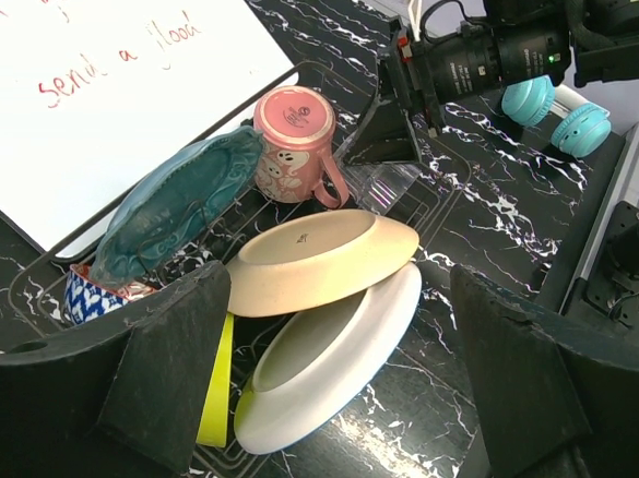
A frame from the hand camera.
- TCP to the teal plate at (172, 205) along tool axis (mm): 190
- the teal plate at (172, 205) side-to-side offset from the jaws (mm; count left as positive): 166
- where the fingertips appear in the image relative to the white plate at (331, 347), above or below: above
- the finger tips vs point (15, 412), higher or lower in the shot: higher
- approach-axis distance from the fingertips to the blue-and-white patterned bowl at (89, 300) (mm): 87
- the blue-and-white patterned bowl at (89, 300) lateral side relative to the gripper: left
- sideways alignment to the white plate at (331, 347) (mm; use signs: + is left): 9
